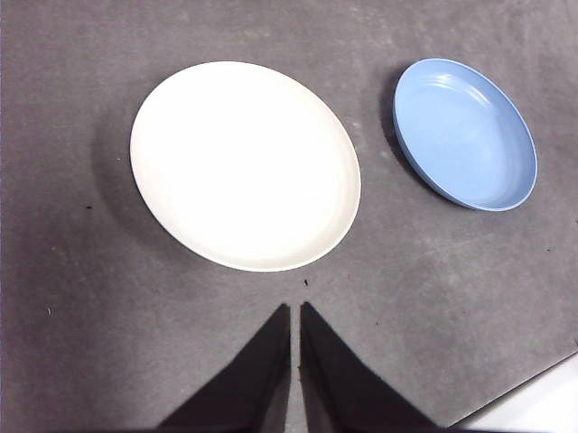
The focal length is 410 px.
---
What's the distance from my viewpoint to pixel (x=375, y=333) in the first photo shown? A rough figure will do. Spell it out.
fourteen inches

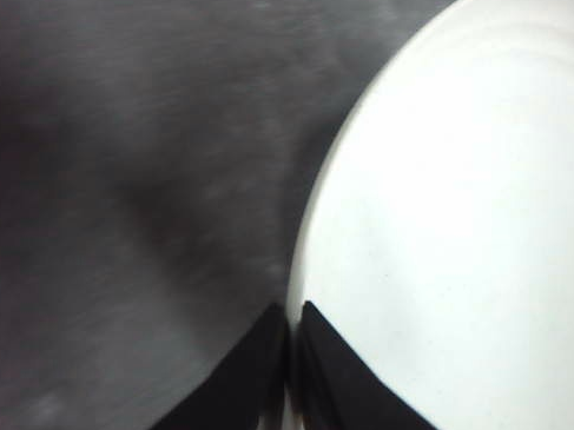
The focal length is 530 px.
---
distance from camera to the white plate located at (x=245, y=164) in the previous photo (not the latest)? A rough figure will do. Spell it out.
fifteen inches

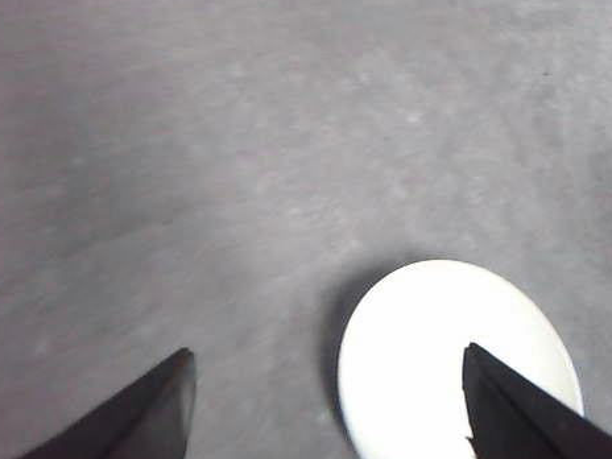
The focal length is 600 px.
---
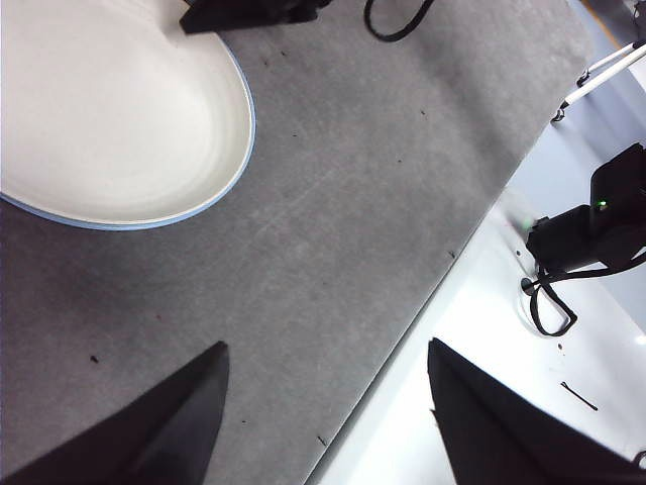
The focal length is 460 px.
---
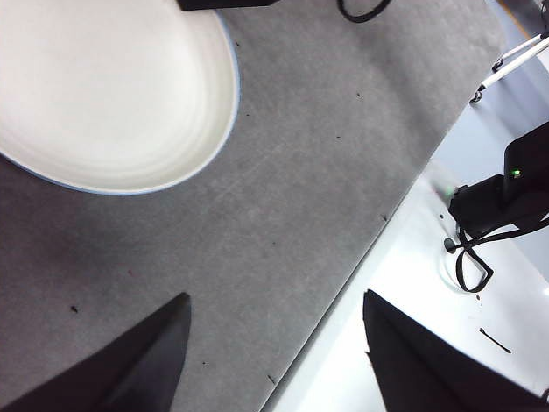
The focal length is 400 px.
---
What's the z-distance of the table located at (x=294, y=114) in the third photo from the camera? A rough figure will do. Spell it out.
twenty-two inches

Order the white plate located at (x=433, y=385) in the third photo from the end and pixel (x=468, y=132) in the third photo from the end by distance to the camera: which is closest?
the white plate located at (x=433, y=385) in the third photo from the end

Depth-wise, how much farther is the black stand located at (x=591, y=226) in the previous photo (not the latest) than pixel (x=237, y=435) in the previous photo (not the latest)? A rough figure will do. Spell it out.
seven inches

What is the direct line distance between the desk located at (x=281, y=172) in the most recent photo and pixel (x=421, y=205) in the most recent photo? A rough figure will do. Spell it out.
eight inches

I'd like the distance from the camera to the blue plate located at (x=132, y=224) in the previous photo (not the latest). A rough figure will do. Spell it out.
ten inches

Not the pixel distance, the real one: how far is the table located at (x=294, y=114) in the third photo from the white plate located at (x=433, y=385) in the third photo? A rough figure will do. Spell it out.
eleven inches

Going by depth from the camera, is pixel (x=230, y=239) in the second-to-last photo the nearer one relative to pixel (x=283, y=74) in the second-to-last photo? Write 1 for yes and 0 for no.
1

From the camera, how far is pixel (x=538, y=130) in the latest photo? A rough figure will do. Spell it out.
eighteen inches

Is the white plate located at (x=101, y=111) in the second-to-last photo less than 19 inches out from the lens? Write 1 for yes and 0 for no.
1

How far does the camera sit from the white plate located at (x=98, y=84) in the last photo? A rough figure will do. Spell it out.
twelve inches

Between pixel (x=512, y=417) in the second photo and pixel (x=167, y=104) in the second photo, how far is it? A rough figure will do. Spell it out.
nine inches

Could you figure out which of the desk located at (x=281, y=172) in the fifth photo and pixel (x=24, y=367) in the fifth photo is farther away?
the desk located at (x=281, y=172) in the fifth photo

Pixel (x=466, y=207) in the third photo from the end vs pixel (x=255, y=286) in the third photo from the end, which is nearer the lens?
pixel (x=255, y=286) in the third photo from the end

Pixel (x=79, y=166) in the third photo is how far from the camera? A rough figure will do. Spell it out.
twenty inches

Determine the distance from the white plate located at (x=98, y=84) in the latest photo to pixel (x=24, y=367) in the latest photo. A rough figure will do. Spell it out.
eight inches

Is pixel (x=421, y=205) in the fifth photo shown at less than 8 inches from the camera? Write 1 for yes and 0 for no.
0

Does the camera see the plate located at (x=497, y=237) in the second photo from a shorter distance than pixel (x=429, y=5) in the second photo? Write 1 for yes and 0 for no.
1

